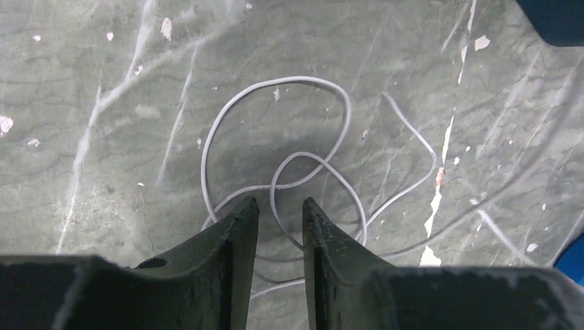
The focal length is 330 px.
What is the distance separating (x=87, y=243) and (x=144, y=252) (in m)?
0.023

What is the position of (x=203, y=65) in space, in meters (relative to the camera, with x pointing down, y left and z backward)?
(-0.039, 0.035, -0.129)

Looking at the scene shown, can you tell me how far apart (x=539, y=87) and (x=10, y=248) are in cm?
26.2

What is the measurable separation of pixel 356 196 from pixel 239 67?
8.4cm

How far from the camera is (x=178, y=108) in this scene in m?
0.132

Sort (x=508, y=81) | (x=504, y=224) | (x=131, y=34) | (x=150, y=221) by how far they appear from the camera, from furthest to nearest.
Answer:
(x=504, y=224)
(x=508, y=81)
(x=150, y=221)
(x=131, y=34)

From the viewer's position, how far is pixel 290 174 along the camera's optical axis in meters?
0.153

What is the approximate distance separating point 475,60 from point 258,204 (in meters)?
0.127

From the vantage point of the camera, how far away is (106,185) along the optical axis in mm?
133

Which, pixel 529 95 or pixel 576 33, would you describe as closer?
pixel 576 33

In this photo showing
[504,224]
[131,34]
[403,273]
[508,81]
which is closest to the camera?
[403,273]

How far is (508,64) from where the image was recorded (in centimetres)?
16.8

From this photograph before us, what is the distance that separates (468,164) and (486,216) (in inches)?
1.55

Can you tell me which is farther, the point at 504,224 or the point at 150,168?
the point at 504,224

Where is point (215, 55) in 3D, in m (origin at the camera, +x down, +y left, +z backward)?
(-0.043, 0.030, -0.130)

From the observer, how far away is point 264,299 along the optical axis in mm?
170

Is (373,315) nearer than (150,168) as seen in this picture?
Yes

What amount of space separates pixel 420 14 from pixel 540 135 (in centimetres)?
10.7

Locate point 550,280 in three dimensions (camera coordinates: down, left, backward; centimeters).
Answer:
(1.2, -2.6, -3.3)

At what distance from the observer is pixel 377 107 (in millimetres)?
155

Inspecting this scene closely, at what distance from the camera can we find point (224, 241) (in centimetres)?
9.2

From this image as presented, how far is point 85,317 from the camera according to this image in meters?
0.032

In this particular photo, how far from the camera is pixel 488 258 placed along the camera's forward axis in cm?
20.6
